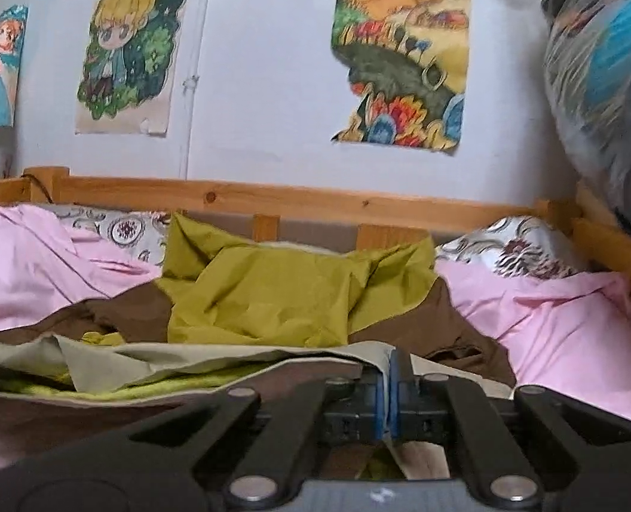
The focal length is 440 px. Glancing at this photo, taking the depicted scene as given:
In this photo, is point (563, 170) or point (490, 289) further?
point (563, 170)

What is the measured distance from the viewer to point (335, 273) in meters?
0.566

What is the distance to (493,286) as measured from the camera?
0.508 m

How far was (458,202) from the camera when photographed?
0.728 metres

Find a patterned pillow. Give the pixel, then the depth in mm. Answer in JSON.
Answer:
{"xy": [517, 250], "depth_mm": 563}

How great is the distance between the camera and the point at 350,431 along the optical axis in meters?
0.094

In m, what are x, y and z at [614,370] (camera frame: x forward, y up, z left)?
(0.366, -0.120, -0.299)

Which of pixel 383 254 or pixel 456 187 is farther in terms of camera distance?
pixel 456 187

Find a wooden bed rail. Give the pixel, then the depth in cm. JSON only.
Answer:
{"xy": [272, 190], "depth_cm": 77.6}

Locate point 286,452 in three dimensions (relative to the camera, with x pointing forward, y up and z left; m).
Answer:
(0.067, -0.032, 0.005)

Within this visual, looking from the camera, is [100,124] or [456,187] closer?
[456,187]

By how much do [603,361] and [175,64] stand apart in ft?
2.957

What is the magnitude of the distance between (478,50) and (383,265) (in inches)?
18.66

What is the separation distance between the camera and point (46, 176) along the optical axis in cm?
83.3

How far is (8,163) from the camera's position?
0.951 meters

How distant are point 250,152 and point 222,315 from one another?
15.77 inches

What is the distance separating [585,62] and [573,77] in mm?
36

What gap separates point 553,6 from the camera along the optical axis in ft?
1.798

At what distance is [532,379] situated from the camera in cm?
39.0
